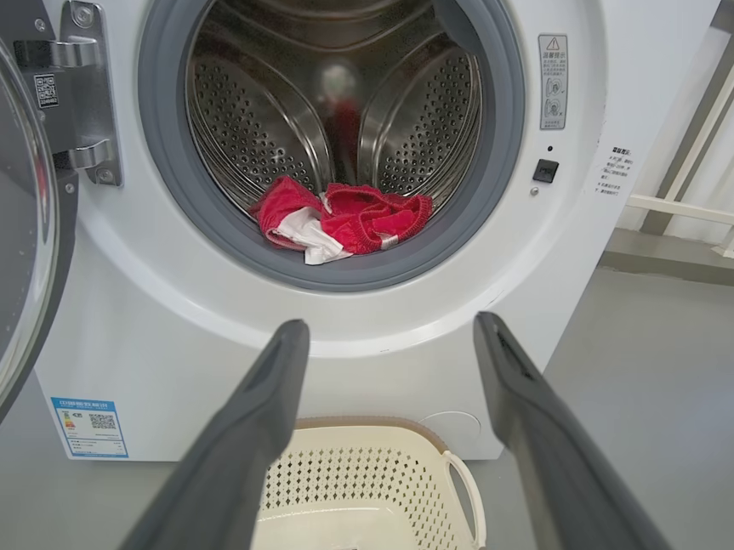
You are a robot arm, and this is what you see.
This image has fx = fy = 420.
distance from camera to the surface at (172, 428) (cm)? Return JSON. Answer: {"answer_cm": 50.8}
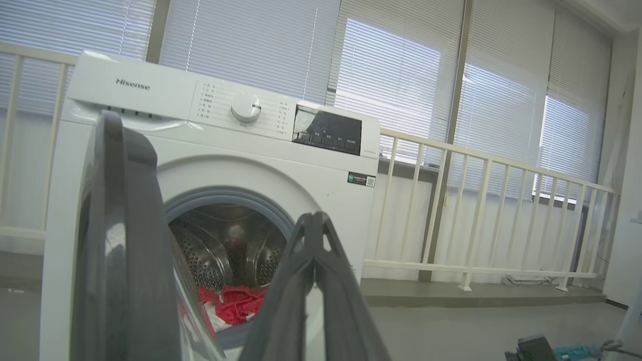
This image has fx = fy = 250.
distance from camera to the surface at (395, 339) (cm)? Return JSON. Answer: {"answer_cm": 104.4}
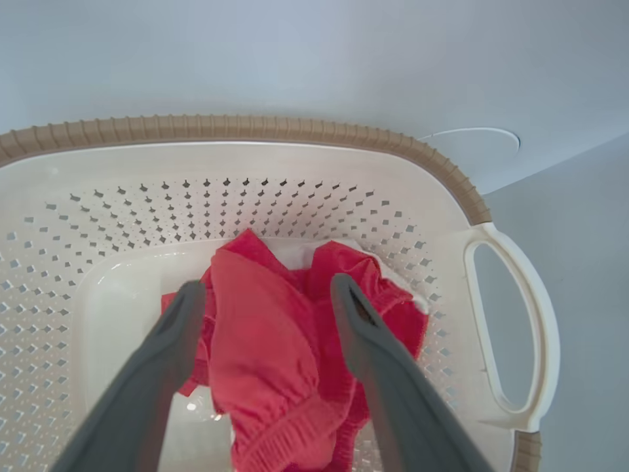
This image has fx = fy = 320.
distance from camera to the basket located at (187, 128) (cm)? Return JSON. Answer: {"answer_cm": 14.9}
